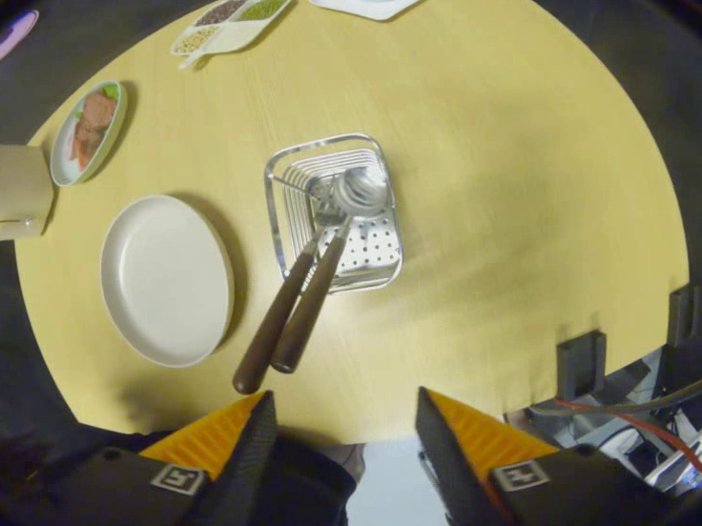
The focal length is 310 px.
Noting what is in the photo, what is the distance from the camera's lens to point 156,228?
0.32m

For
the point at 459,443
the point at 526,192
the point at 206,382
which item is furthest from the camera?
the point at 206,382

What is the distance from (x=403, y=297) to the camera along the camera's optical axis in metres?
0.28

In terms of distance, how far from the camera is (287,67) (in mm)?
298

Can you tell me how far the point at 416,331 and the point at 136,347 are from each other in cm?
33.9

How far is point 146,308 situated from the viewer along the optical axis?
0.33 meters

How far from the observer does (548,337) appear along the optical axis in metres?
0.27

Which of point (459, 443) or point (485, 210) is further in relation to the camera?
point (485, 210)

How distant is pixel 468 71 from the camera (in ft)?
0.90

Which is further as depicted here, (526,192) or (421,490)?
(421,490)

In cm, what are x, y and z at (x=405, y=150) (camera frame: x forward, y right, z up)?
(28.4, 5.3, 12.7)

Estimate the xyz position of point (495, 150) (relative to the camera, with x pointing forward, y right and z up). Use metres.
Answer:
(0.273, 0.144, 0.133)

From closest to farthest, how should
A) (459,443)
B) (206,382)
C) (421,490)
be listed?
1. (459,443)
2. (206,382)
3. (421,490)

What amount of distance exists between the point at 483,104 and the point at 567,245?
192 mm

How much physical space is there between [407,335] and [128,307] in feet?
1.15

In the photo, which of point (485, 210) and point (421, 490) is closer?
point (485, 210)

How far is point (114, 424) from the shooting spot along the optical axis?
0.35 metres

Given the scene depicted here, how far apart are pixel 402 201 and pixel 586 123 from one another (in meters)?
0.27

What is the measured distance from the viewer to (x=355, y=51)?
11.34 inches

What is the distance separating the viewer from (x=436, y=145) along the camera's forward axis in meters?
0.28

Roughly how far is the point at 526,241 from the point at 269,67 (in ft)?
1.21

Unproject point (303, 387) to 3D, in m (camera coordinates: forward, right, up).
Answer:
(0.301, -0.050, -0.149)

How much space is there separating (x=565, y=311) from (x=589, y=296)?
38 mm
